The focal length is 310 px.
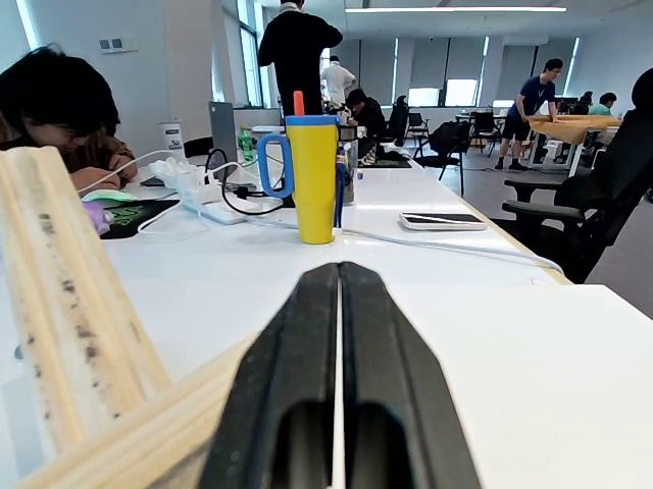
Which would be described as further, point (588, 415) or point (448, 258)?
point (448, 258)

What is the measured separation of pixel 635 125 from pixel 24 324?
5.258 feet

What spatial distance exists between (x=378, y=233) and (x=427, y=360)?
21.10 inches

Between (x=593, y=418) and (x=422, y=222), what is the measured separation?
1.370 ft

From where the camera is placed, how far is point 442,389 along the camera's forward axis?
0.191ft

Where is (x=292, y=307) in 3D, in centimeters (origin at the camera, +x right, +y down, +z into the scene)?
(-0.9, 1.1, 7.2)

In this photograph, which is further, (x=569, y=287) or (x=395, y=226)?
(x=395, y=226)

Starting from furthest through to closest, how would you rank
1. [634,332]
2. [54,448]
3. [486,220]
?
1. [486,220]
2. [634,332]
3. [54,448]

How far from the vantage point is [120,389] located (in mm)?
161

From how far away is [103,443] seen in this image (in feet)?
0.425

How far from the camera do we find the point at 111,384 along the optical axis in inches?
6.37

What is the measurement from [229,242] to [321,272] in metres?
0.511

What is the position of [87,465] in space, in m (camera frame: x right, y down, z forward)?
(-0.097, 0.082, 0.122)

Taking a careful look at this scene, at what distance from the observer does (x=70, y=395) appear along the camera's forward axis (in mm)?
154

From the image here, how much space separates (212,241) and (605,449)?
1.853ft

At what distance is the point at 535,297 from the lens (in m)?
0.377

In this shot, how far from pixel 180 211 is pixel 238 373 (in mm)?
778

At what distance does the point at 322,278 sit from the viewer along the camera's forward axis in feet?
0.271

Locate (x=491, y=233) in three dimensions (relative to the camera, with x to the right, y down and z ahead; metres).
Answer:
(0.299, -0.048, 0.576)

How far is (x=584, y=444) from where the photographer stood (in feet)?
0.683

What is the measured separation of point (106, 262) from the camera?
20.6 cm

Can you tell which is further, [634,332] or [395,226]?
[395,226]

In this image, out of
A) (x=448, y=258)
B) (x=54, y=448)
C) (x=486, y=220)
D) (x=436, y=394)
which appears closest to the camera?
(x=436, y=394)
